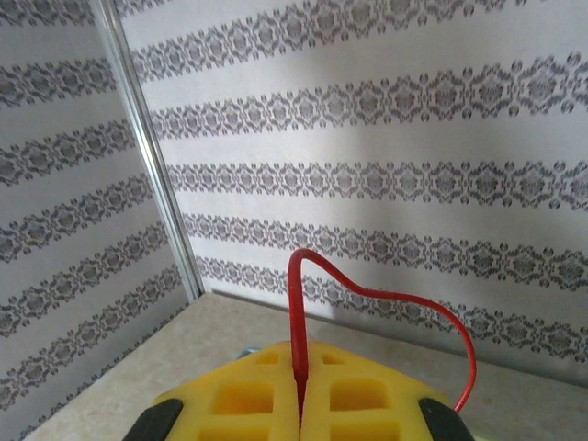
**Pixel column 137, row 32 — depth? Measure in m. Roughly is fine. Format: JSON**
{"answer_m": 0.78}

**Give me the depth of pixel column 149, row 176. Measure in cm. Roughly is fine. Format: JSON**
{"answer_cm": 92}

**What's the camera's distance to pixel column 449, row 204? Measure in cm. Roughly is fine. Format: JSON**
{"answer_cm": 59}

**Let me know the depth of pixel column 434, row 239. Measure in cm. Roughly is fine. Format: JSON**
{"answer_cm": 63}

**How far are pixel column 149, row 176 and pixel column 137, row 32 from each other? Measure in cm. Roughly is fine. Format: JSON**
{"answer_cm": 33}

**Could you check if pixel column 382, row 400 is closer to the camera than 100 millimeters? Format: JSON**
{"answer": true}

